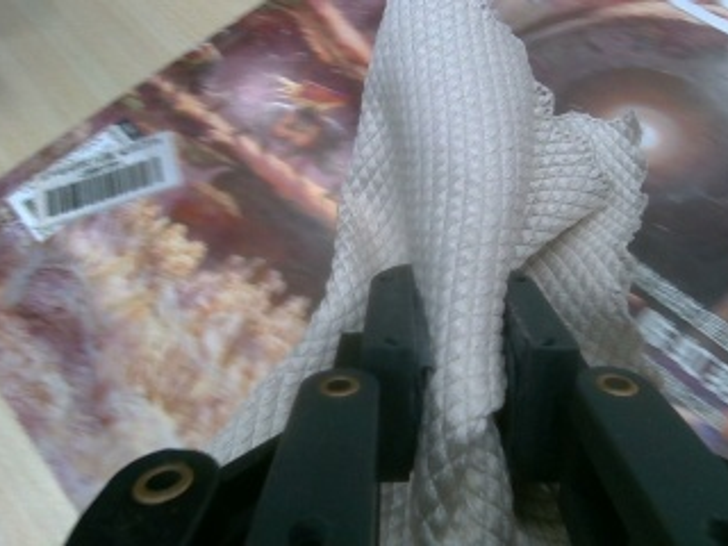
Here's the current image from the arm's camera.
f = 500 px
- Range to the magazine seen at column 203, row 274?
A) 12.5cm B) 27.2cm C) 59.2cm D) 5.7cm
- A
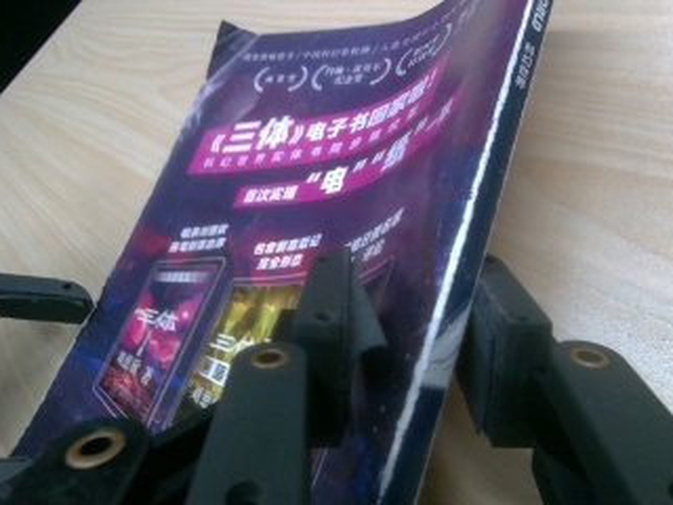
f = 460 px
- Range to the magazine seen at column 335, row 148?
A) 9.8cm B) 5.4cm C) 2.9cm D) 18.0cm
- D
